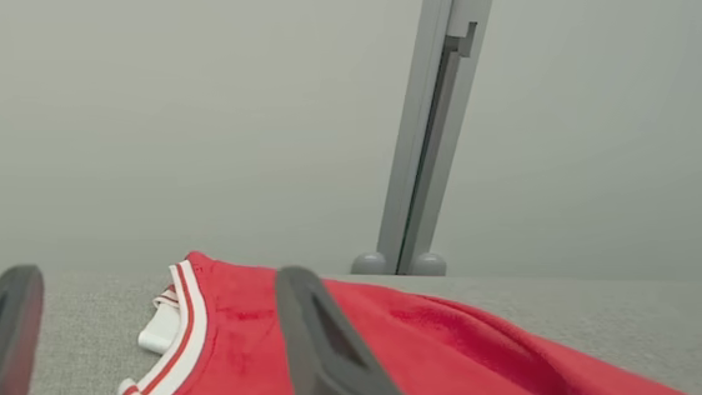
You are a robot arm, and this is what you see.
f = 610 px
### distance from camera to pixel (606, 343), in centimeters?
Depth: 39.1 centimeters.

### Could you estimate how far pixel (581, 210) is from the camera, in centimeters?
The depth is 79.5 centimeters.

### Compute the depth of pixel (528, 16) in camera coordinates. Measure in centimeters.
Around 68.9 centimeters.

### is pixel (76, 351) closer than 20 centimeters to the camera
no

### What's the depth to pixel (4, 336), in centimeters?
The depth is 7.6 centimeters.

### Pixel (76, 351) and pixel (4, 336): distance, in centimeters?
approx 25.0 centimeters

